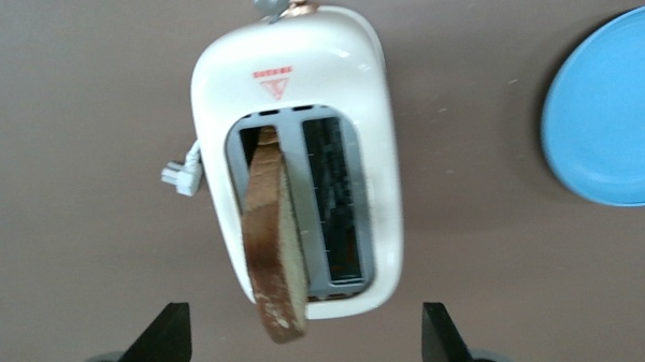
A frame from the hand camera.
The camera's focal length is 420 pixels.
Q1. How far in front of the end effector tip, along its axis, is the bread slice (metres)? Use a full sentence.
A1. The approach-axis offset between the TCP and the bread slice is 0.054 metres.

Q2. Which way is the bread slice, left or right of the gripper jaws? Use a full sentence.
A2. In the photo, the bread slice is found to the left of the gripper.

